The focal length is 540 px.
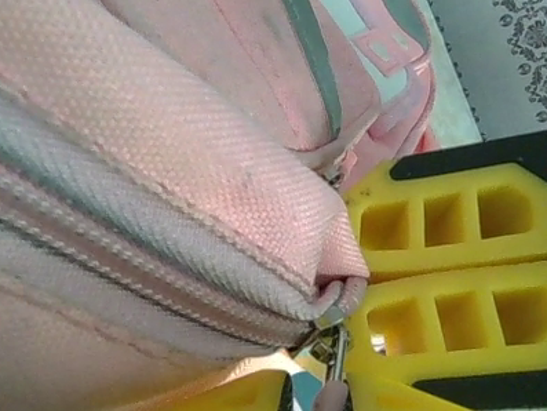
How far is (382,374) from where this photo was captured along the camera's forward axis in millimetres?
99

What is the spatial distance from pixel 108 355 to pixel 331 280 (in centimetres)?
4.2

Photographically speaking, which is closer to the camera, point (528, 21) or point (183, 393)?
point (183, 393)

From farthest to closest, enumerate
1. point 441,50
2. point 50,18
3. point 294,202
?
point 441,50 > point 294,202 > point 50,18

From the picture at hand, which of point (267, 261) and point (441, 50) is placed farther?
point (441, 50)

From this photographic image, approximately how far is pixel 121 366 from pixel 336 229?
4.1 centimetres

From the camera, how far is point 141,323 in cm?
7.5

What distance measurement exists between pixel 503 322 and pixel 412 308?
1.8cm

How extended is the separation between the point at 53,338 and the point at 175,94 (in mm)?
34

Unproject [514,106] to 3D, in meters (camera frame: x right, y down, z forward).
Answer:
(0.289, -0.118, 0.628)

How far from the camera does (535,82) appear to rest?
1.984ft

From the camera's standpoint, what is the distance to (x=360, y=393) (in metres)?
0.080

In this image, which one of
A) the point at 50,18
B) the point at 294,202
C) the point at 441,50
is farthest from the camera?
the point at 441,50

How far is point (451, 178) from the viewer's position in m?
0.111

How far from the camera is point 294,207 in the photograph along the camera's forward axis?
0.083 m

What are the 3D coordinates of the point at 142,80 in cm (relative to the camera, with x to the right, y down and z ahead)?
(-1.6, -1.5, 6.6)

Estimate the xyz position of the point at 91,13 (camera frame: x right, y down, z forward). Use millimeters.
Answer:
(-21, -22, 63)

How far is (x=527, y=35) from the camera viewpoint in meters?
0.593

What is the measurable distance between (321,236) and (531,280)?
4.1 cm

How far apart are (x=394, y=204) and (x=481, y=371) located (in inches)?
1.47

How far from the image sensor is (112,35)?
0.064 metres

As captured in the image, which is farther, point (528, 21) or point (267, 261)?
point (528, 21)

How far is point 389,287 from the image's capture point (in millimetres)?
106
